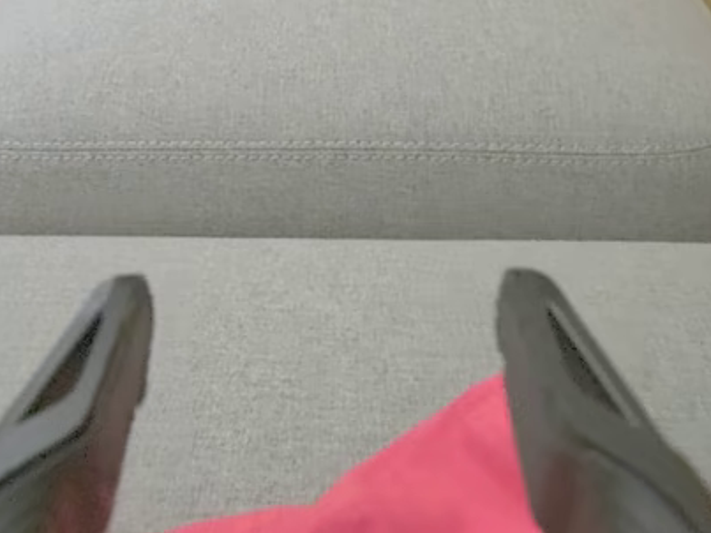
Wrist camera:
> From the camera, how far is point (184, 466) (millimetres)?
about 258 mm
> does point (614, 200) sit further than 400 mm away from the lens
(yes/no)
yes
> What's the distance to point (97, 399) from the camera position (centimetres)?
about 8.8 cm
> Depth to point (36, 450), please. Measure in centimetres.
about 8.0 cm
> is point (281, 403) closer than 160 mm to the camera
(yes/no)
no
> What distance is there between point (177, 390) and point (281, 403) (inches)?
about 1.4 in
